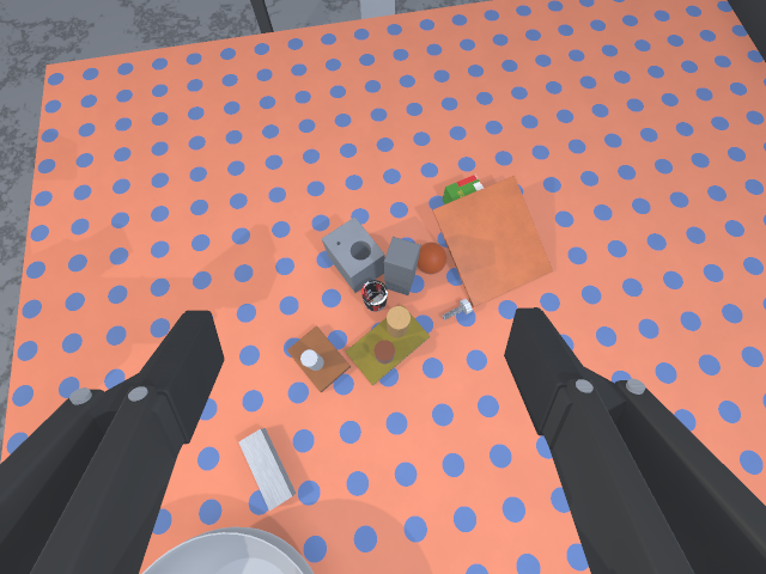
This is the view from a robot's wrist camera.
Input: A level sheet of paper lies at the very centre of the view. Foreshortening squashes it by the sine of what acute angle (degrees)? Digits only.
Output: 72
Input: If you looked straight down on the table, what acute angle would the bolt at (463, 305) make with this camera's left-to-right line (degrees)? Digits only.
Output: 26
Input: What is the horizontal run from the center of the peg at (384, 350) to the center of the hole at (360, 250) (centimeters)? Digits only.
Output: 12
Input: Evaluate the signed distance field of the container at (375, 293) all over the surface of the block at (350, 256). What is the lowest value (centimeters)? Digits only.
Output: 1
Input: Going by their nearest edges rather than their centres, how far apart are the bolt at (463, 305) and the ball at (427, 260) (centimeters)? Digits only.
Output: 5
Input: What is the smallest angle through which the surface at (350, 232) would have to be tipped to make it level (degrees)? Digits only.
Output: 0
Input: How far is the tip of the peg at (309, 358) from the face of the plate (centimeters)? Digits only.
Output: 5
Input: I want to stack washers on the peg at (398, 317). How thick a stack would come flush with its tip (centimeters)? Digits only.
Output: 5
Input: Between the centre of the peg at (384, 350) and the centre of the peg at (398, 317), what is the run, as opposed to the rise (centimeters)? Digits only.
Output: 4
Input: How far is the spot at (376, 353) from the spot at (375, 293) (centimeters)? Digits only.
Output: 10
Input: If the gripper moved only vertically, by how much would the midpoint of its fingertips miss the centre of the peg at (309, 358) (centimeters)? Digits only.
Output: 9
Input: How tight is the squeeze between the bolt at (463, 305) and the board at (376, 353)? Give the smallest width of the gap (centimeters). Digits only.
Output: 3
